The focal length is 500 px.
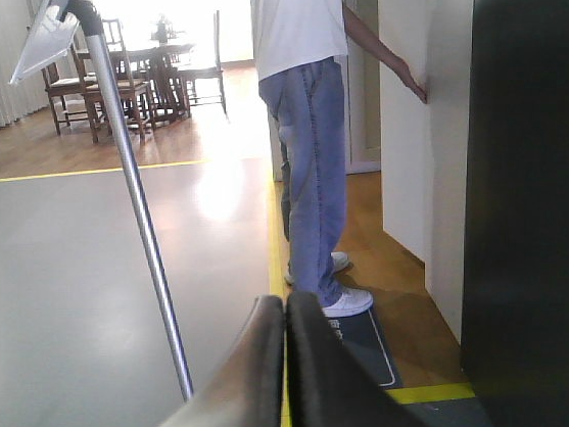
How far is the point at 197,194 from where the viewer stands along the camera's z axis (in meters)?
2.984

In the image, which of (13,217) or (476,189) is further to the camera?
(13,217)

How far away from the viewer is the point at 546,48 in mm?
818

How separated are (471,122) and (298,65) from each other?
0.493 meters

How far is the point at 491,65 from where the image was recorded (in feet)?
3.352

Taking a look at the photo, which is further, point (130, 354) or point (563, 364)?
point (130, 354)

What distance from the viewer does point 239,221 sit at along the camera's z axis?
254.9 cm

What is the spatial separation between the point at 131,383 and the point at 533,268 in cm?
116.9

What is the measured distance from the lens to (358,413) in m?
0.068

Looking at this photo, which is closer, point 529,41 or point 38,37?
point 38,37

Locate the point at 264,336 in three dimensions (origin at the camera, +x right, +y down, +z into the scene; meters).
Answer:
(-0.004, 0.022, 0.093)

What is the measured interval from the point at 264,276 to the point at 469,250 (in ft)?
3.140

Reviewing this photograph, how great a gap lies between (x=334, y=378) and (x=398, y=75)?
1619mm

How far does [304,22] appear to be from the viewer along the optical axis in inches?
52.94

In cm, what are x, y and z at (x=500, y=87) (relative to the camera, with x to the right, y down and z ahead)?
(42.8, -25.1, 99.4)

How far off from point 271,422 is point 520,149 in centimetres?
98.1

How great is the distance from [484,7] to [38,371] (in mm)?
1637

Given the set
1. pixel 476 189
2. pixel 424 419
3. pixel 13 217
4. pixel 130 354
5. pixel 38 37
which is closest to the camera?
pixel 424 419

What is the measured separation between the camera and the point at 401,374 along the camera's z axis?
4.780ft

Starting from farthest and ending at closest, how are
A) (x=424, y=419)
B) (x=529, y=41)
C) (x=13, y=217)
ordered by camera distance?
(x=13, y=217), (x=529, y=41), (x=424, y=419)

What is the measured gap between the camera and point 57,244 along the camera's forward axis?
2514mm

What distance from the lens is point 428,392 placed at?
138.3cm

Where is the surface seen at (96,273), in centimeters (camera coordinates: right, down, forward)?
(-81.3, 25.8, 219.7)
